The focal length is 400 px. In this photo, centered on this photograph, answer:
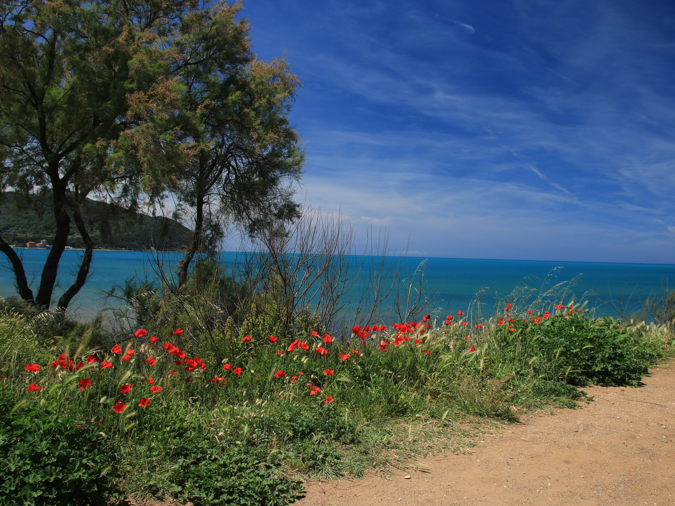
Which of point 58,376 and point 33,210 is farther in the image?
point 33,210

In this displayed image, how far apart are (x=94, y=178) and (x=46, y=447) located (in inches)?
349

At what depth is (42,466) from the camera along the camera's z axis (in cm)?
217

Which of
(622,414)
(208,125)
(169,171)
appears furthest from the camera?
(208,125)

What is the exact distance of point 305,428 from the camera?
337cm

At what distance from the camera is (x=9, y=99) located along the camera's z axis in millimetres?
9311

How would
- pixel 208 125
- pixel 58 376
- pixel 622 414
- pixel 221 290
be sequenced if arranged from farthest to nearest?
pixel 208 125
pixel 221 290
pixel 622 414
pixel 58 376

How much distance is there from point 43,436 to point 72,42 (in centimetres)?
1113

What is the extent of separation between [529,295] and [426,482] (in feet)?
18.9

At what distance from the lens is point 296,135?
39.1 feet

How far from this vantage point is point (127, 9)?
37.5 feet

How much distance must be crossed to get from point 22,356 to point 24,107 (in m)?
8.48

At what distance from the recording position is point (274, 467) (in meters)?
2.86

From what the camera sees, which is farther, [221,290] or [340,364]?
[221,290]

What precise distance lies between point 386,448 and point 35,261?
62.0 m

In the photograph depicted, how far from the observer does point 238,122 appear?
11.1 meters

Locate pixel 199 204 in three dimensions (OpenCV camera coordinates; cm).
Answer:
(-399, -139, 1156)

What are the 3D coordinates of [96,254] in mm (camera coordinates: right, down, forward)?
(-45645, 322, 75547)

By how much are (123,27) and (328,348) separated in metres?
10.0

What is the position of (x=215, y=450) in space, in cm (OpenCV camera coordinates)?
(-87, 142, 287)

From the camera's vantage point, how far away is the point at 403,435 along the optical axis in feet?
11.9

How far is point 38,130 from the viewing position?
34.2 ft
